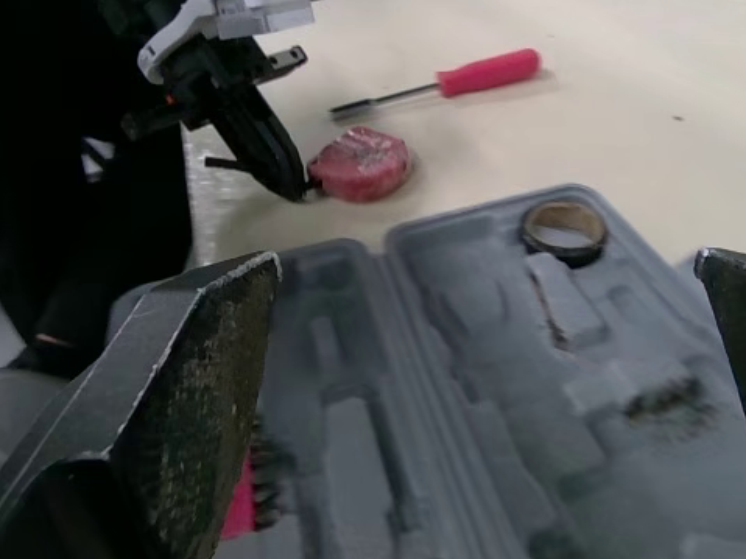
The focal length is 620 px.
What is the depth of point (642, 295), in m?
0.274
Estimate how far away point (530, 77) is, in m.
0.502
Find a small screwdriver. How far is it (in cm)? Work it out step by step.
Location: (517, 66)
Edges: (331, 113), (541, 60)
Apparent size = √((541 - 331)² + (113 - 60)²) = 217 px
Actual size ≈ 17.0 cm
Distance from the camera = focal length · actual size / apparent size = 620 · 17.0 / 217 = 48.6 cm
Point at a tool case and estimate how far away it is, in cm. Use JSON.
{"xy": [508, 427], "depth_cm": 22.6}
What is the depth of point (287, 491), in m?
0.213
